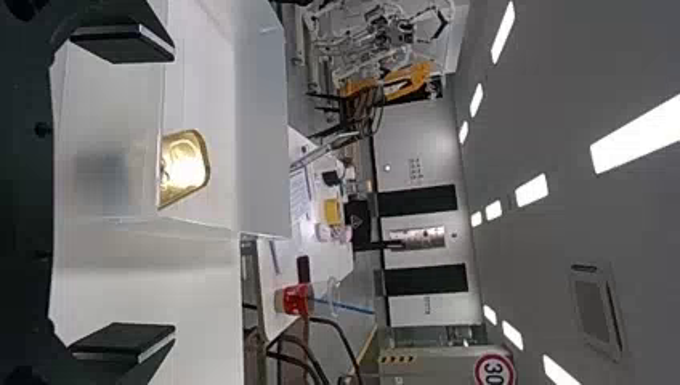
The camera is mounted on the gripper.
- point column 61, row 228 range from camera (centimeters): 26.3
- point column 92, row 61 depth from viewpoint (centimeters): 25.8
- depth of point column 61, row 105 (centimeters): 25.7
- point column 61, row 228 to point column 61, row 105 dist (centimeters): 9.3
